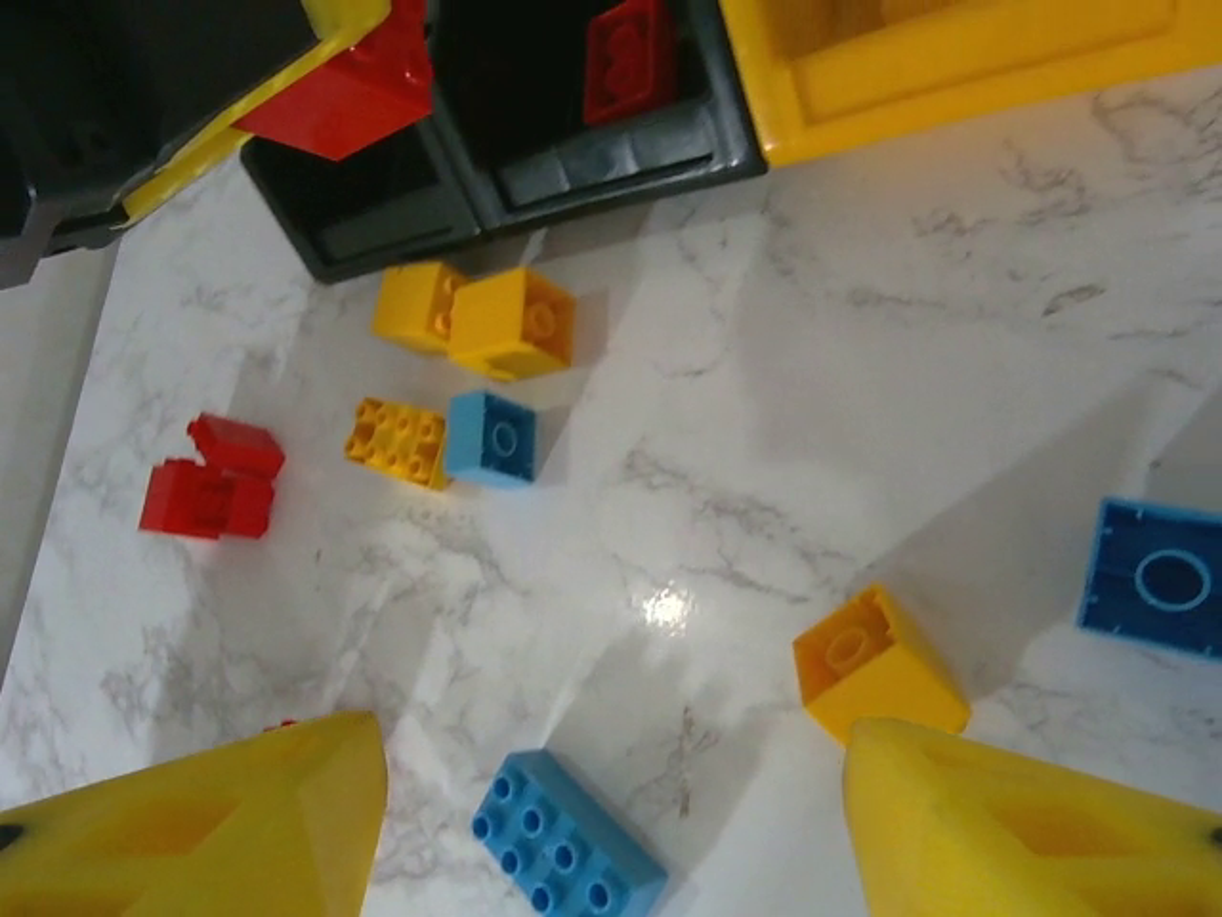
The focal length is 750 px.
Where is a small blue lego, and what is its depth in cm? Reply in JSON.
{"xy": [497, 436], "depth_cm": 29.9}
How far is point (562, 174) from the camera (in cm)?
27.7
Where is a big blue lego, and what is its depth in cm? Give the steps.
Position in the image: (1156, 574)
Edge pixels: (1148, 643), (1167, 507)
Span in the image = √((1167 − 1148)² + (643 − 507)²) = 137 px
True span ≈ 3.0 cm
Distance = focal length × true span / span in the image = 750 × 3.0 / 137 = 16.4 cm
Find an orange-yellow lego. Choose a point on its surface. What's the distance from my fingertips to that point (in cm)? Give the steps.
Where the fingertips would meet: pixel (615, 755), depth ≈ 9.3 cm
Orange-yellow lego: pixel (879, 660), depth ≈ 18.4 cm
Forward = object depth − fingertip depth = 18.4 − 9.3 = 9.1 cm
Right of the fingertips ≈ 6.6 cm
Down from the fingertips ≈ 1.2 cm
Straight-line distance = √(forward² + right² + down²) = √(9.1² + 6.6² + 1.2²) = 11.3 cm
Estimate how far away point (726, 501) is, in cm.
25.3
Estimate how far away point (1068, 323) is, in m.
0.20
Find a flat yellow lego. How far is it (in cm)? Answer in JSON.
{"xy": [400, 442], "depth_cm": 32.9}
